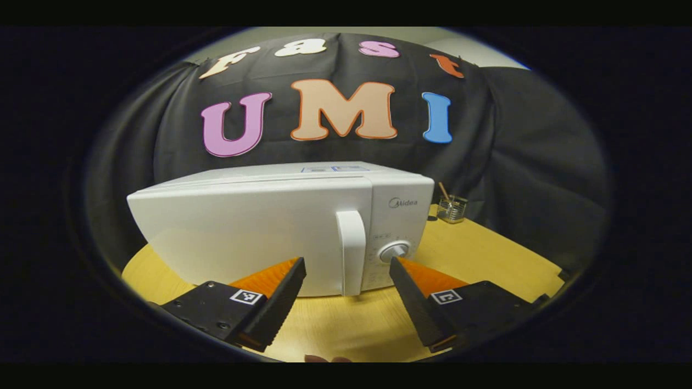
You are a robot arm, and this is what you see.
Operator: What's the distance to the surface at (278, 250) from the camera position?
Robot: 173 mm
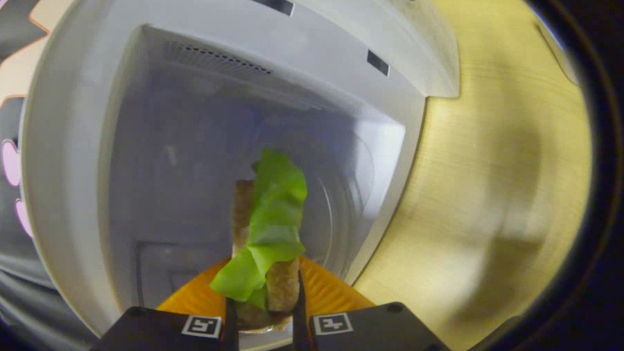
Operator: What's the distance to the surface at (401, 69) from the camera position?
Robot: 137 mm
